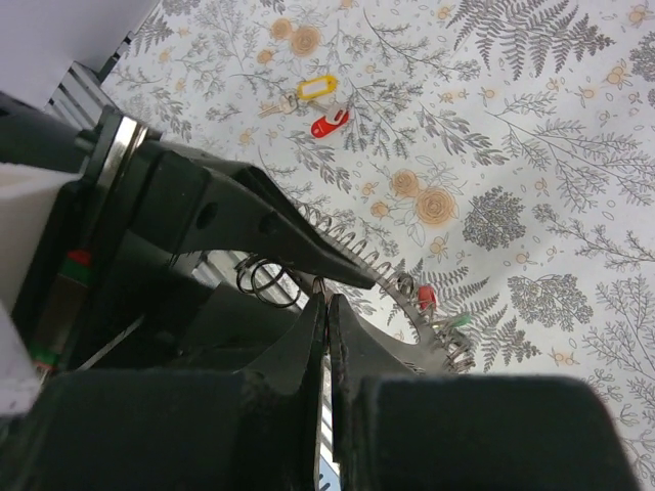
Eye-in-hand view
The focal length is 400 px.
**Estimate the distance from the camera to the surface at (577, 238).**
36.6 cm

**What distance is the surface at (219, 336) from the camera at?**
14.3 cm

**Is the surface at (532, 164) further back in the scene than the surface at (54, 39)? Reply YES or NO.**
NO

**How far into the scene is the surface at (523, 319), counting from the camera?**
37.6 cm

**Depth check: which is nearer the camera, the surface at (333, 118) or the surface at (535, 179)?**
the surface at (535, 179)

**How far is the surface at (54, 39) to the surface at (577, 238)?**
73.1 cm

**If you stretched a string from the surface at (219, 336) straight to the surface at (523, 319), how long would it be?**
32.3 cm

**Compute the norm of the vector from the surface at (532, 164) to the surface at (535, 179).**
1.6 cm

